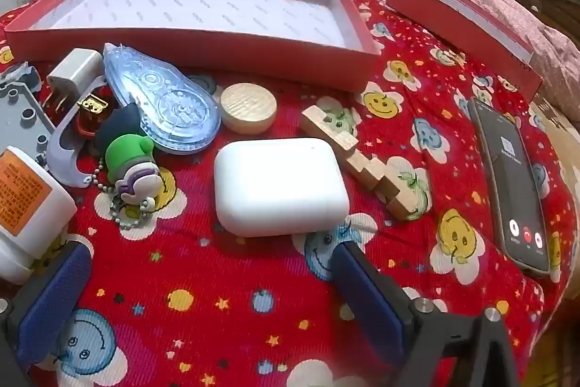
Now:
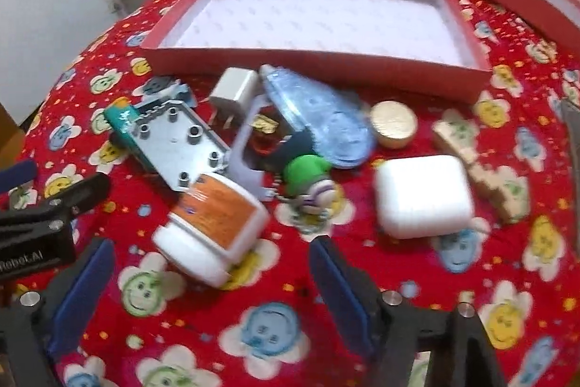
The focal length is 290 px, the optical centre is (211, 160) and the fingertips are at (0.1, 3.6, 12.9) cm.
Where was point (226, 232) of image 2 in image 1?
[12, 213]
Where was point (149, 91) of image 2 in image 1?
[3, 76]
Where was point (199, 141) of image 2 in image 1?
[31, 124]
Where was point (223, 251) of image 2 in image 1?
[11, 237]
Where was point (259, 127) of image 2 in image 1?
[87, 106]
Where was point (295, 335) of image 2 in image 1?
[110, 351]
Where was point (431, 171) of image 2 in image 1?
[289, 155]
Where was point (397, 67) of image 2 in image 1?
[261, 46]
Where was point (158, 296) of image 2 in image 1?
out of view
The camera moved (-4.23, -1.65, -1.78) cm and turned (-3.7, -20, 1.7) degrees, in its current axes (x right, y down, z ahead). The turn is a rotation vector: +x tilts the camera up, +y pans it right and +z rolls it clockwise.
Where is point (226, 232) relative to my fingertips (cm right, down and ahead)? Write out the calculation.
In image 1: (12, 213)
Lens distortion: too large to triangulate
Estimated depth ≈ 12.1 cm
Right of the camera = (x − centre x) × depth ÷ focal length = (226 − 211) × 12.1 ÷ 290 = 0.6 cm
Down from the camera = (y − centre y) × depth ÷ focal length = (232 − 160) × 12.1 ÷ 290 = 3.0 cm
From the fingertips = (right, down, depth) − fingertips = (0.6, 3.0, 12.1) − (0.1, 3.6, 12.9) = (0.5, -0.6, -0.8) cm
Between the fingers? yes
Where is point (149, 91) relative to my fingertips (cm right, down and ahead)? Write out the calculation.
In image 1: (3, 76)
Lens distortion: too large to triangulate
Estimated depth ≈ 25.1 cm
Right of the camera ≈ -5.6 cm
Down from the camera ≈ -6.2 cm
From the fingertips = (right, down, depth) − fingertips = (-5.6, -6.2, 25.1) − (0.1, 3.6, 12.9) = (-5.7, -9.8, 12.2) cm
Between the fingers? no
